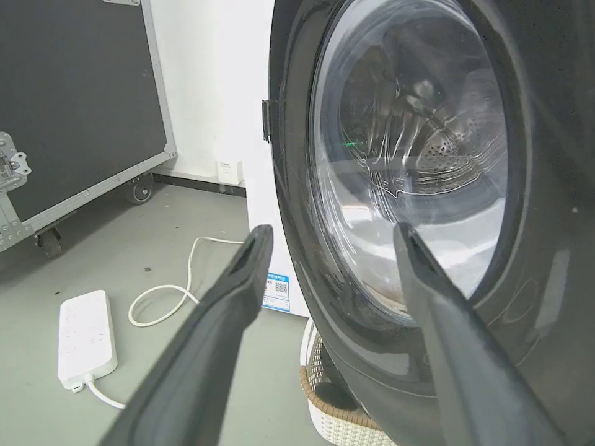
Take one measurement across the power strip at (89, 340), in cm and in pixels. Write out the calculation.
True size ≈ 10.9 cm
Edges: (59, 345), (113, 337)
Apparent size = √((113 − 59)² + (345 − 337)²) = 55 px
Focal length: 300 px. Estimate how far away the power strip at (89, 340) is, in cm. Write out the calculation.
Depth = focal length × true size / apparent size = 300 × 10.9 / 55 = 59.5 cm
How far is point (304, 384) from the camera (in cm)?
43.1
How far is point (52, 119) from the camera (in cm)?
73.6
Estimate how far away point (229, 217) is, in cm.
111.0
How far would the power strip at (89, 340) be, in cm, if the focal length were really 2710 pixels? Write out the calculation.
Depth = focal length × true size / apparent size = 2710 × 10.9 / 55 = 537.1 cm
